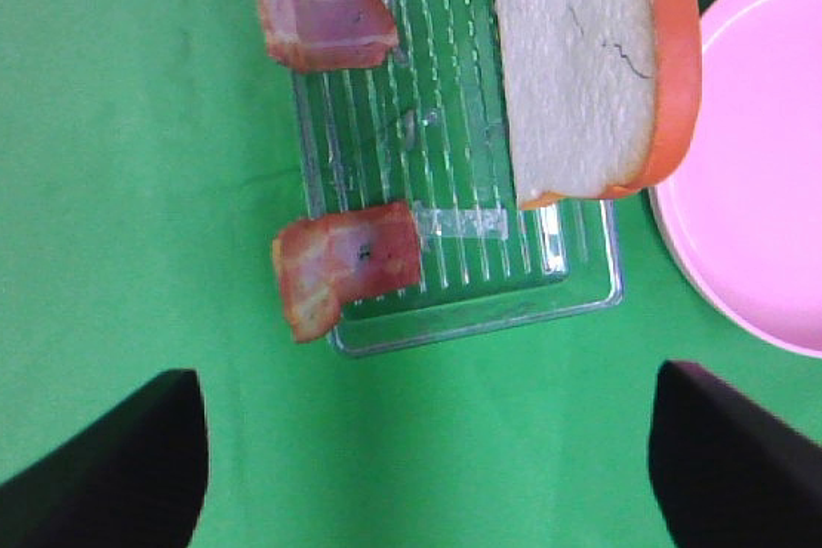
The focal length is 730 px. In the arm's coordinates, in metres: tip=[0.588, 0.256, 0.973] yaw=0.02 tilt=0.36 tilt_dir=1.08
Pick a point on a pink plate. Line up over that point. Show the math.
Pink plate: pixel (779, 214)
Where the gripper would land: (338, 280)
Offset right in the picture ≈ 0.241 m
Offset up in the picture ≈ 0.027 m
Picture right, in the arm's axes = (cos(yaw), sin(yaw)) = (cos(0.02), sin(0.02)) = (1.000, 0.020)
Picture up, in the arm's axes = (-sin(yaw), cos(yaw)) = (-0.020, 1.000)
Move = offset right * picture right + offset up * picture up = 0.241 * (1.000, 0.020) + 0.027 * (-0.020, 1.000) = (0.240, 0.032) m
Goal = tip + move = (0.588, 0.256) + (0.240, 0.032) = (0.828, 0.288) m
Length of the move = sqrt(0.240^2 + 0.032^2) = 0.242 m
Lined up before moving (within 0.02 m)? 0.242 >= 0.02, so no
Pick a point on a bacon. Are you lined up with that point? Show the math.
Bacon: pixel (326, 17)
Where the gripper would land: (338, 280)
Offset right in the picture ≈ -0.002 m
Offset up in the picture ≈ 0.118 m
Picture right, in the arm's axes = (cos(yaw), sin(yaw)) = (cos(0.02), sin(0.02)) = (1.000, 0.020)
Picture up, in the arm's axes = (-sin(yaw), cos(yaw)) = (-0.020, 1.000)
Move = offset right * picture right + offset up * picture up = -0.002 * (1.000, 0.020) + 0.118 * (-0.020, 1.000) = (-0.004, 0.118) m
Goal = tip + move = (0.588, 0.256) + (-0.004, 0.118) = (0.584, 0.374) m
Length of the move = sqrt((-0.004)^2 + 0.118^2) = 0.118 m
Lined up (within 0.02 m)? 0.118 >= 0.02, so no
